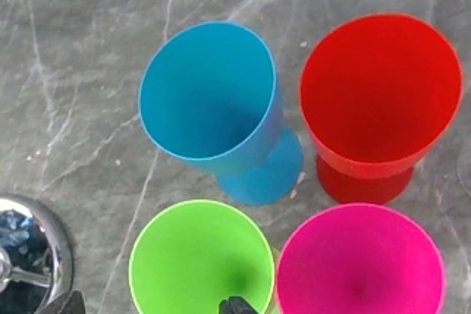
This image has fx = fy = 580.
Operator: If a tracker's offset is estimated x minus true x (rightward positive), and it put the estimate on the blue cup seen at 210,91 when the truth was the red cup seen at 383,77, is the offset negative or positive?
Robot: negative
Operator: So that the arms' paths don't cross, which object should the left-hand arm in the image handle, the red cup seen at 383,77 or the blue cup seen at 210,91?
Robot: the blue cup
